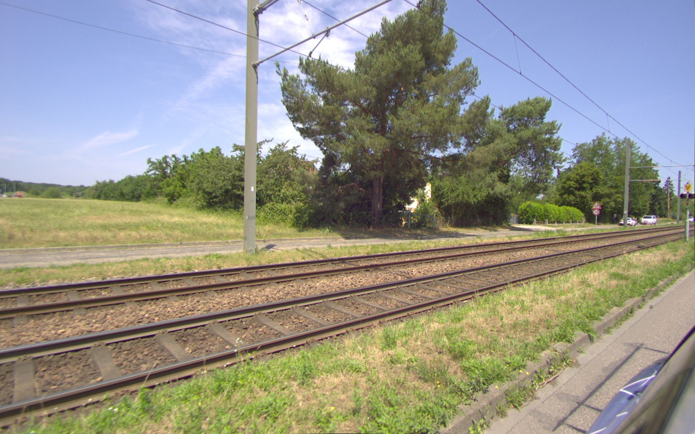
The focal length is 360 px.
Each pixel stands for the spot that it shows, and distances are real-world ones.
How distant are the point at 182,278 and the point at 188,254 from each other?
4058mm

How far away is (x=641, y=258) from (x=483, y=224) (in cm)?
2580

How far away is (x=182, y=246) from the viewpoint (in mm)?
15656

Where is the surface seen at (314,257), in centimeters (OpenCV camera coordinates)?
(-95, 146, 1214)

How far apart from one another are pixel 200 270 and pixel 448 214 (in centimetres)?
2731

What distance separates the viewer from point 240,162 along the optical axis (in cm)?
3554

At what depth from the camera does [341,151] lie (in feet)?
67.2

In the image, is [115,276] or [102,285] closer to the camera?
[102,285]

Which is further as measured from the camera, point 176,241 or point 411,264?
point 176,241

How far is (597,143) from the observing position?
6725 centimetres

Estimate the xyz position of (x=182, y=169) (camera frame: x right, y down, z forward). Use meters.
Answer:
(-27.16, -7.14, 60.75)

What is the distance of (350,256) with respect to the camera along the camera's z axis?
476 inches

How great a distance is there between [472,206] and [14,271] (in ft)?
108

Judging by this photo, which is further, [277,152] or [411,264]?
[277,152]

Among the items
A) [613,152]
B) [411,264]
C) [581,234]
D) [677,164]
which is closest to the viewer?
[411,264]

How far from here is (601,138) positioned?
65439 mm

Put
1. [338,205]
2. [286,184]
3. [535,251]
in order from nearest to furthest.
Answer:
[535,251], [338,205], [286,184]

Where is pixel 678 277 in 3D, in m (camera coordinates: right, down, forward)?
(7.87, 1.46, 8.42)

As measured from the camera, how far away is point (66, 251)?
1275 centimetres

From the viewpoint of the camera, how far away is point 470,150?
25547 mm

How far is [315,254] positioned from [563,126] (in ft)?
98.0

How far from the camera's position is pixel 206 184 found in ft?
131

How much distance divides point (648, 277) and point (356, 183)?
66.1ft
